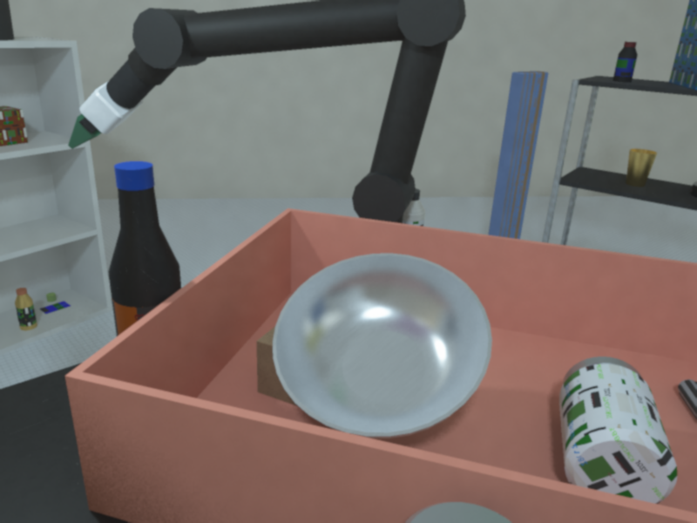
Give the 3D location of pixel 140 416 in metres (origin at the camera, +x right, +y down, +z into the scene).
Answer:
(-0.137, 0.102, 0.377)

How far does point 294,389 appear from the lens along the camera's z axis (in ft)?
1.535

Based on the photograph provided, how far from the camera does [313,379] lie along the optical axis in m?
0.499

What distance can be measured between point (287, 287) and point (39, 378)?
30.7cm

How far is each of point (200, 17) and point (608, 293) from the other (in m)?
0.614

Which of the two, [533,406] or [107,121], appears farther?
[107,121]

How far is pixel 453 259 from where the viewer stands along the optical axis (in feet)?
2.272

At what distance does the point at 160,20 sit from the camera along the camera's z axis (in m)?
0.737

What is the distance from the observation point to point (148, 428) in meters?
0.379

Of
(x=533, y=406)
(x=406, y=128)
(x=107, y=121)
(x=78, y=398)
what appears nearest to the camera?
(x=78, y=398)

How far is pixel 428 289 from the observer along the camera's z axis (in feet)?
1.754

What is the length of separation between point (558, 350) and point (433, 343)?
22.2cm

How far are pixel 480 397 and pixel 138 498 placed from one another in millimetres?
332

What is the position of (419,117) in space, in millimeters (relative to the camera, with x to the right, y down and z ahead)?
(93, -189, 746)

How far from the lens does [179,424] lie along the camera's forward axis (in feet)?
1.211

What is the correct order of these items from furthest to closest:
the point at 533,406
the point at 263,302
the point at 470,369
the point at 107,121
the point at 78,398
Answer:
the point at 107,121, the point at 263,302, the point at 533,406, the point at 470,369, the point at 78,398

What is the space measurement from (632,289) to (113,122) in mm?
742

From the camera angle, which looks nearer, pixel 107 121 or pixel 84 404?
pixel 84 404

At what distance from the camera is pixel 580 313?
672 millimetres

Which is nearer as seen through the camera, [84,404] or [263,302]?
[84,404]

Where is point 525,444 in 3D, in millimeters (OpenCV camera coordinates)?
(160, 165, 514)

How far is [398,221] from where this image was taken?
2.668ft

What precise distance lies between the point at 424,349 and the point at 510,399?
0.404ft
